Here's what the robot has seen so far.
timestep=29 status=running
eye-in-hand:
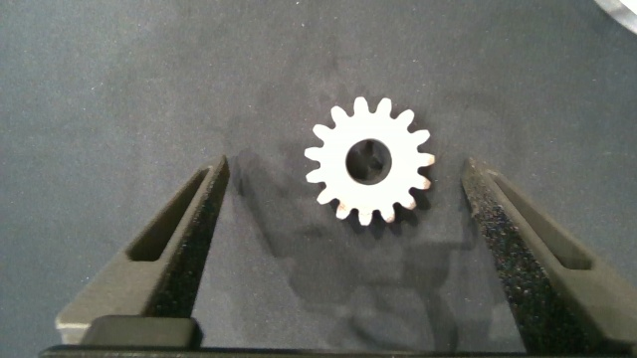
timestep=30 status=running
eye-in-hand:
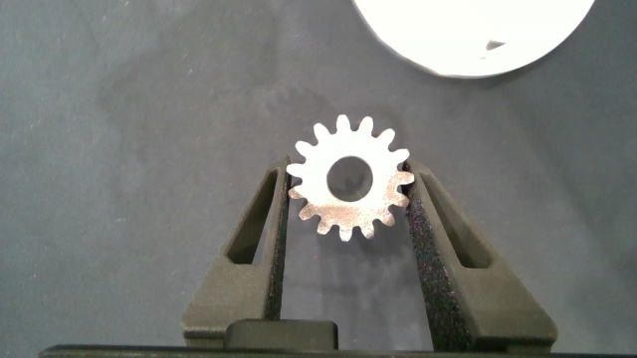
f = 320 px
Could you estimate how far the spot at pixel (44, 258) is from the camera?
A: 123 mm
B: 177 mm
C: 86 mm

B: 177 mm

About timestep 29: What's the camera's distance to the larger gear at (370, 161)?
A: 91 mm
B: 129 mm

B: 129 mm

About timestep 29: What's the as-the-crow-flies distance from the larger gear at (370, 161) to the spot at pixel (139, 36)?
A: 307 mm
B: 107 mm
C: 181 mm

B: 107 mm

